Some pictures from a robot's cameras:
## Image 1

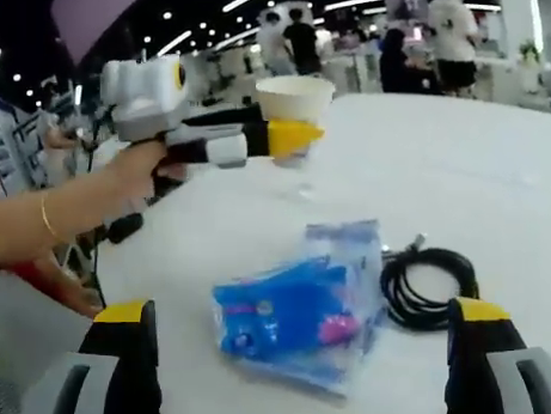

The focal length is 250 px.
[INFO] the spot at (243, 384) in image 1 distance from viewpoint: 20 centimetres
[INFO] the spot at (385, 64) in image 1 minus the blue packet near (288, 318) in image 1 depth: 177 centimetres
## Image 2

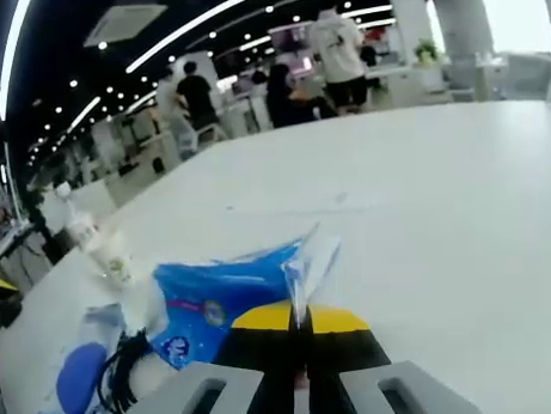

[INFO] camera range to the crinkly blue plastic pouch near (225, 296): 14 centimetres
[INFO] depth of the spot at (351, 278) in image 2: 22 centimetres
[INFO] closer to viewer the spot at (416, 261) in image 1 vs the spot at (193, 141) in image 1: the spot at (193, 141) in image 1
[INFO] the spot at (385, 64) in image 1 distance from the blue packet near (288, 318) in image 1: 252 centimetres
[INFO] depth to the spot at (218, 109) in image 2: 333 centimetres
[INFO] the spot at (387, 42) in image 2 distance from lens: 412 centimetres
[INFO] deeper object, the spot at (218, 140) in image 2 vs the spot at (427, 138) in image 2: the spot at (218, 140) in image 2
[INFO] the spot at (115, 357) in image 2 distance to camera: 19 centimetres
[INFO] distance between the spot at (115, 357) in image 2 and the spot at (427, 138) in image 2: 63 centimetres
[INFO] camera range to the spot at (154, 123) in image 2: 458 centimetres
